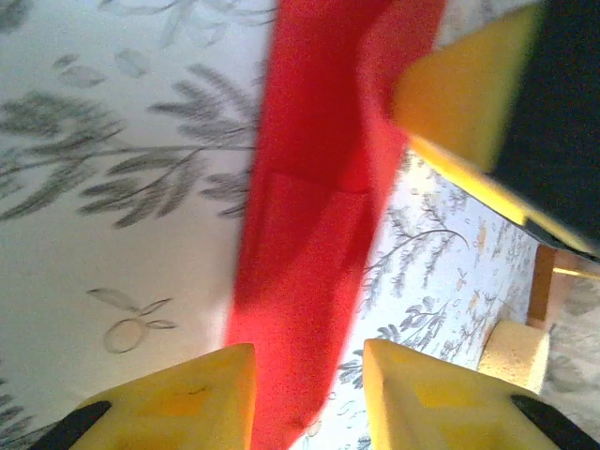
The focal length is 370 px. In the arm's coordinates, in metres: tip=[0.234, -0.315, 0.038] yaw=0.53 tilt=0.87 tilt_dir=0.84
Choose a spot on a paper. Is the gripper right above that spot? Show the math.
Paper: at (313, 198)
Spot straight below the gripper: (257, 333)
Offset right in the picture ≈ 0.022 m
Offset up in the picture ≈ 0.037 m
Picture right, in the arm's axes = (cos(yaw), sin(yaw)) = (cos(0.53), sin(0.53)) = (0.863, 0.506)
Picture up, in the arm's axes = (-sin(yaw), cos(yaw)) = (-0.506, 0.863)
Move = offset right · picture right + offset up · picture up = 0.022 · (0.863, 0.506) + 0.037 · (-0.506, 0.863) = (0.000, 0.043) m
Goal = tip + move = (0.234, -0.315) + (0.000, 0.043) = (0.234, -0.272) m
Length of the move = √(0.000² + 0.043²) = 0.043 m
Lined up (within 0.02 m)? 0.043 ≥ 0.02, so no
